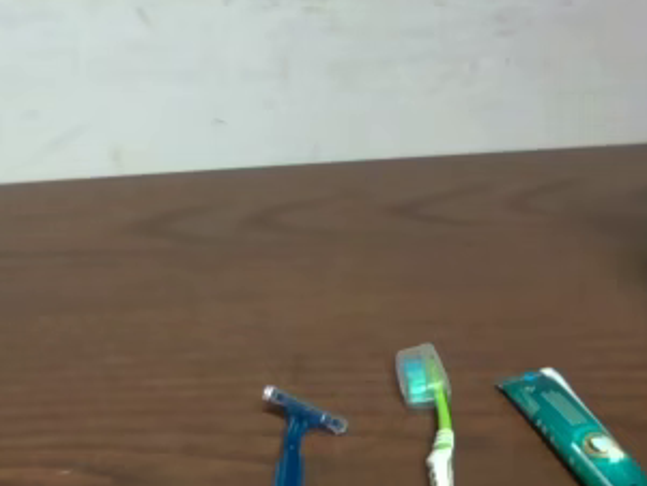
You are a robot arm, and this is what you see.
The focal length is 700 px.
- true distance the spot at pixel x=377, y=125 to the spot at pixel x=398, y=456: 35 centimeters
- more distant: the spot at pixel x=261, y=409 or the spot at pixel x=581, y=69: the spot at pixel x=581, y=69
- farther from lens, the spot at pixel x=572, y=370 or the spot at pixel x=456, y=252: the spot at pixel x=456, y=252
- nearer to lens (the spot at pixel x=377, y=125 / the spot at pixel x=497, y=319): the spot at pixel x=497, y=319
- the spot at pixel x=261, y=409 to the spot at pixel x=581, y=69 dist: 44 centimeters
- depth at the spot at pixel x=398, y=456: 33 centimeters
